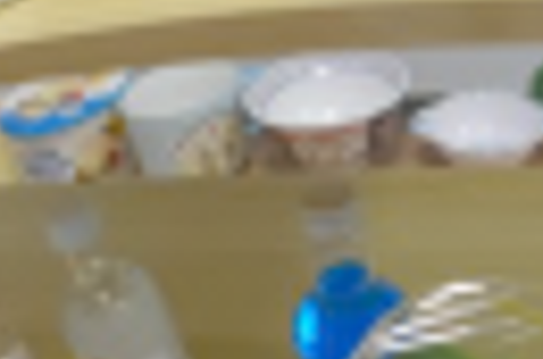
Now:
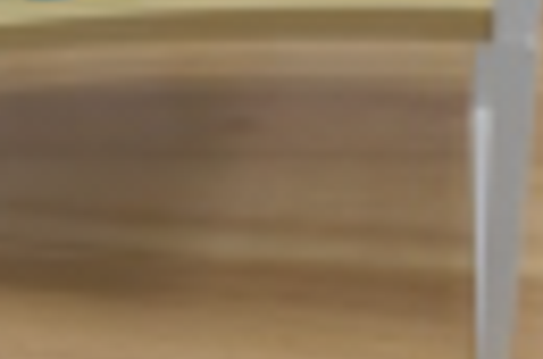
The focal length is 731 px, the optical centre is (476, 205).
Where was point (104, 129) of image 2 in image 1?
out of view
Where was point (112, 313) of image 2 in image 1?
out of view
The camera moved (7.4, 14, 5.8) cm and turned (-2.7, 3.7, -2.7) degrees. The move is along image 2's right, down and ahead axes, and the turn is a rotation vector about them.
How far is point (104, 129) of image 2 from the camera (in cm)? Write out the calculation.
Same point in image 1: out of view, so can't triangulate
Depth by eye ~ 42.0 cm
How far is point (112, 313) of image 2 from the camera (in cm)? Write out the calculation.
Same point in image 1: out of view, so can't triangulate
Depth by eye ~ 30.3 cm
